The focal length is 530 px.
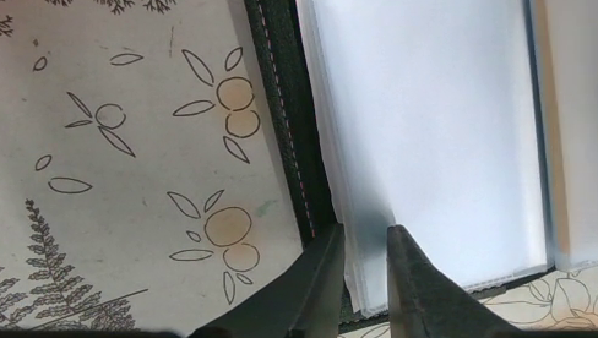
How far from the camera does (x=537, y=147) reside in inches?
5.90

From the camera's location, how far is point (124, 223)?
14.7 centimetres

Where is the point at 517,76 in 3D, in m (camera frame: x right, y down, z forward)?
(0.063, -0.027, 0.145)

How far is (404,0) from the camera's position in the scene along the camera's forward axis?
13.8 cm

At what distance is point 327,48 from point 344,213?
46 millimetres

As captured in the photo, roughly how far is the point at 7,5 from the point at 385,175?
101 mm

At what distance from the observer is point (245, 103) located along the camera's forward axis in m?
0.143

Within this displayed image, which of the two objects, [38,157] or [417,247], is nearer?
[417,247]

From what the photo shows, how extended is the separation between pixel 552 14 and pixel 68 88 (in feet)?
0.423

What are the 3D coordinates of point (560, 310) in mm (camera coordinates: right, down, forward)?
(89, 49, 169)

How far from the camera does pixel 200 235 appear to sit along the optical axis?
15.0 cm

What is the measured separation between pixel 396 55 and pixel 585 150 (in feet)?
0.212

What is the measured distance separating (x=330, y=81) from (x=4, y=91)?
0.259 ft

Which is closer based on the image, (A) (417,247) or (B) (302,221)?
(A) (417,247)

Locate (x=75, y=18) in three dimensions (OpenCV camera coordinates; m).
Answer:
(-0.053, -0.036, 0.135)

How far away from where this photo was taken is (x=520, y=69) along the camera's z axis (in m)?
0.144

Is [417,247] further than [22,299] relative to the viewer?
No

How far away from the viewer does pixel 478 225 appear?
15.4 centimetres

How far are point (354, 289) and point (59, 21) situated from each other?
0.104m

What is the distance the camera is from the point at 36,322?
151mm

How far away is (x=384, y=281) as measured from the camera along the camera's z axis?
0.513ft
